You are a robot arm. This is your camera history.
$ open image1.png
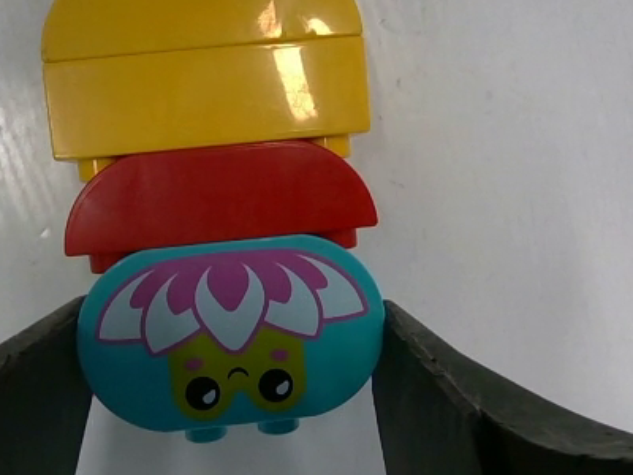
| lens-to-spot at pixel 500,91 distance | 6.6 inches. |
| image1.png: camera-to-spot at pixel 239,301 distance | 4.8 inches. |
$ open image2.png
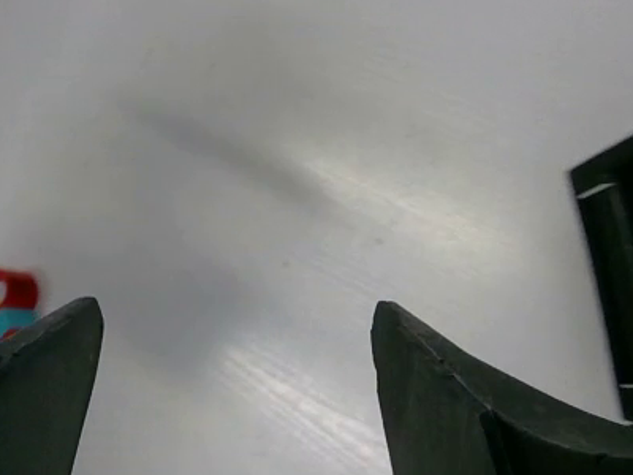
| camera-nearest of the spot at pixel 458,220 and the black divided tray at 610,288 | The black divided tray at 610,288. |
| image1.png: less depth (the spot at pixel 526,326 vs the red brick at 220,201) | The red brick at 220,201. |
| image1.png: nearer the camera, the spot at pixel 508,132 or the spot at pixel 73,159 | The spot at pixel 73,159. |
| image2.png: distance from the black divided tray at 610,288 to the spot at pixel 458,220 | 3.6 inches. |
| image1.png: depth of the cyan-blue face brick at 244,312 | 4.8 inches. |
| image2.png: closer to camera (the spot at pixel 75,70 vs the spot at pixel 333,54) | The spot at pixel 333,54. |
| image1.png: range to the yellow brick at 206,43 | 4.6 inches. |
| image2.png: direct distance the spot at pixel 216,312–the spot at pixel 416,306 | 5.4 inches. |
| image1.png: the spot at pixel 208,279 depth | 4.7 inches. |
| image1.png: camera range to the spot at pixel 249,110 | 4.7 inches. |
